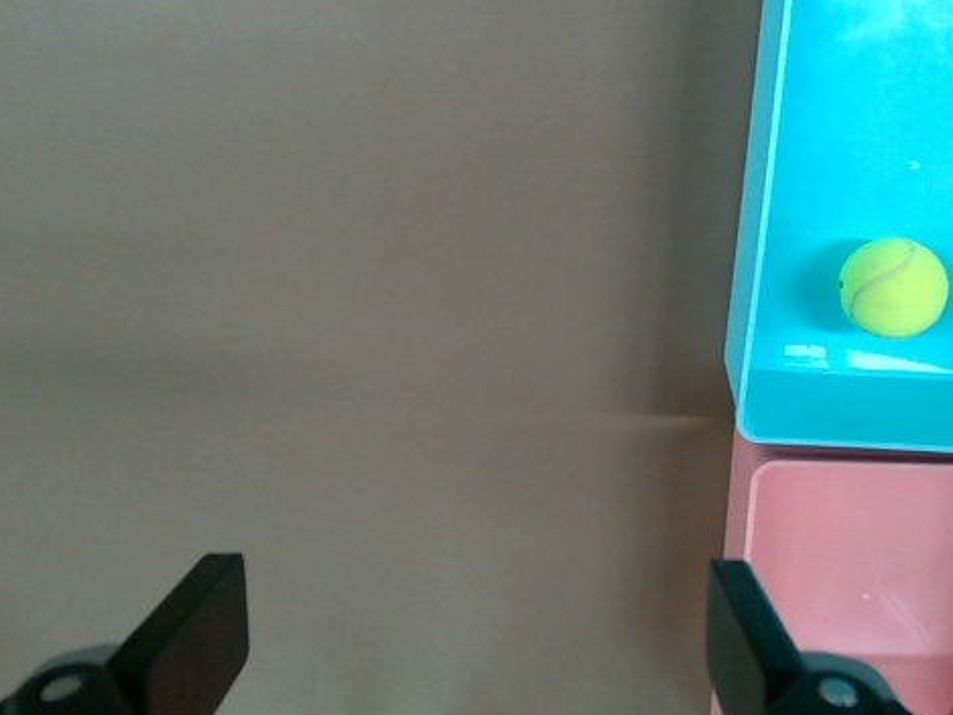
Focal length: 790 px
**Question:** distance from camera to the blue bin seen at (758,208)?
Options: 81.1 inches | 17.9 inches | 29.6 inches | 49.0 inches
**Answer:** 17.9 inches

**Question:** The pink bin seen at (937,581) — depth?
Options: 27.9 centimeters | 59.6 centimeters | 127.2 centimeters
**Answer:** 59.6 centimeters

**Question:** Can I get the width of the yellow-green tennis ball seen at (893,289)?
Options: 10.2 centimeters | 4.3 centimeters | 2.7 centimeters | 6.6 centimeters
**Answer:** 6.6 centimeters

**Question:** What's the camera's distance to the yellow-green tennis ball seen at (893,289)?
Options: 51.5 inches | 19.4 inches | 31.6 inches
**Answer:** 19.4 inches

